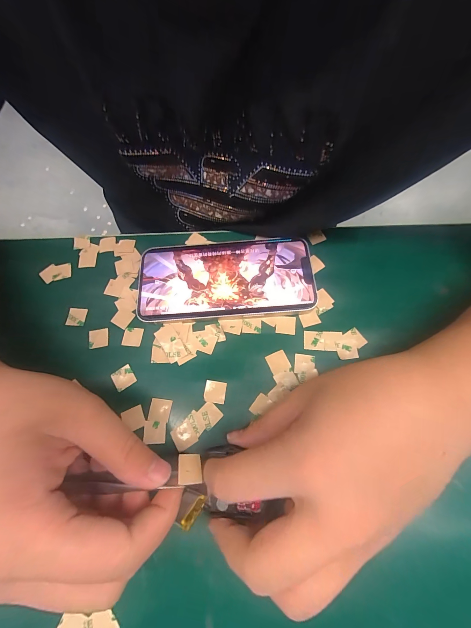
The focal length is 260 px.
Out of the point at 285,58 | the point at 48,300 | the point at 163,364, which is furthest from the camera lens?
the point at 48,300

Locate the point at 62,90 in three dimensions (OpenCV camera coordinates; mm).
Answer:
(-118, -152, 179)

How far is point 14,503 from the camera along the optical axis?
99mm

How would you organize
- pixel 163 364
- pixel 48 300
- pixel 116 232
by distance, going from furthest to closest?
1. pixel 116 232
2. pixel 48 300
3. pixel 163 364

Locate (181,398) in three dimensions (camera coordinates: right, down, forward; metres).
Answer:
(-0.039, 0.062, 0.191)

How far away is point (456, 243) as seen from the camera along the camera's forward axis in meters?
0.234

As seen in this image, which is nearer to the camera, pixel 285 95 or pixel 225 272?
pixel 285 95

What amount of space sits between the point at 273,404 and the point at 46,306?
0.203 metres

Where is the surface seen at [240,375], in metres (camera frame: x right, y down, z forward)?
(0.004, 0.046, 0.197)

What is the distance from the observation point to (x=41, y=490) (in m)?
0.105

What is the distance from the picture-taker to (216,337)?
208 millimetres

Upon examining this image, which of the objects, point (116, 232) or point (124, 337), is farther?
point (116, 232)

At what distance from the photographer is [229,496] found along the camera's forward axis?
12.2 cm

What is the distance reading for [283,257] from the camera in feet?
0.736

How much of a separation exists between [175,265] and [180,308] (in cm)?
4.1

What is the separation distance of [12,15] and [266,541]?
12.15 inches

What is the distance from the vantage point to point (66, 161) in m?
1.398

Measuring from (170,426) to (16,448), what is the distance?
0.297ft

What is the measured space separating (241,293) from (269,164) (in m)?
0.097

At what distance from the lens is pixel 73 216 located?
1.175 metres

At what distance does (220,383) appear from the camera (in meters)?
0.194

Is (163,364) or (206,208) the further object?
(206,208)

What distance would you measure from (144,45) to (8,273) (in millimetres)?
208
